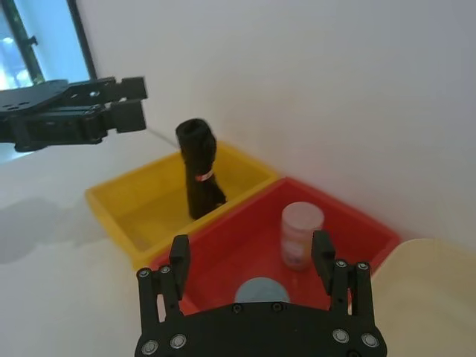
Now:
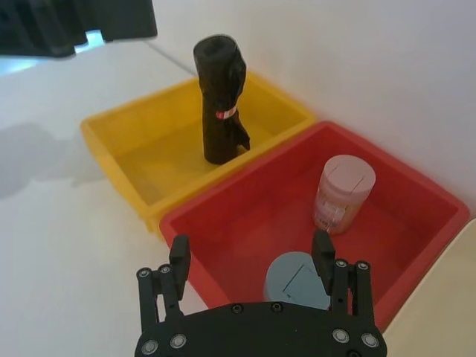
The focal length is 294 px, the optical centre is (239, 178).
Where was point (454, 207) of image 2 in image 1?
[388, 235]
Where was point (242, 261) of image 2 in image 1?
[222, 298]
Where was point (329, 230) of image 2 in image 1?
[294, 267]
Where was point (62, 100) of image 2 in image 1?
[66, 176]
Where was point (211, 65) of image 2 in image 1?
[189, 141]
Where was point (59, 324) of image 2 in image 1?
out of view
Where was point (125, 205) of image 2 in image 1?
[121, 259]
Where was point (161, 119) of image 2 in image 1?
[152, 185]
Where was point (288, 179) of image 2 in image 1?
[259, 227]
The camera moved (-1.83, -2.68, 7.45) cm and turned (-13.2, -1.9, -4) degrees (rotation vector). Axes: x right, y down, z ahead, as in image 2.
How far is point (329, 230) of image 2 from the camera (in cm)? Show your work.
Same point in image 1: (294, 267)
Lens distortion: small
Without the rotation = (294, 267) rotated by (13.2, 1.9, 4) degrees = (298, 201)
Disparity in x = 298 - 329 = -31 px
Pixels from centre = 298 - 239 = 59 px
Depth = (focal length × move right - pixels from centre × move ahead) / disparity = (294 × (-1.83) - 59 × 7.45) / (-31) = (-538.02 - 439.55) / (-31) = -977.57 / (-31) = 31.5 cm
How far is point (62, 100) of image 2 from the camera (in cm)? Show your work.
Same point in image 1: (66, 176)
Lens distortion: small
Without the rotation = (66, 176) rotated by (13.2, 1.9, 4) degrees = (76, 96)
Disparity in x = 76 - 62 = 14 px
Pixels from centre = 76 - 239 = -163 px
Depth = (focal length × move right - pixels from centre × move ahead) / disparity = (294 × (-1.83) - (-163) × 7.45) / 14 = (-538.02 - (-1214.35)) / 14 = 676.33 / 14 = 48.3 cm
